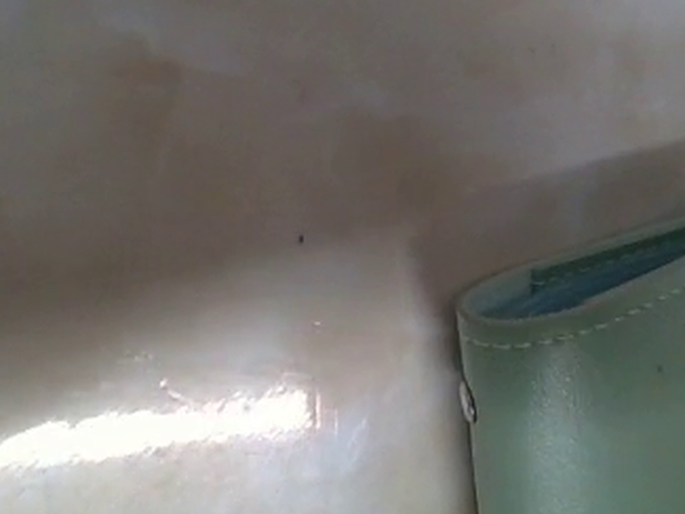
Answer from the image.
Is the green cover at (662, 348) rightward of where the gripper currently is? yes
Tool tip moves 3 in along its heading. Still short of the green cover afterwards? no
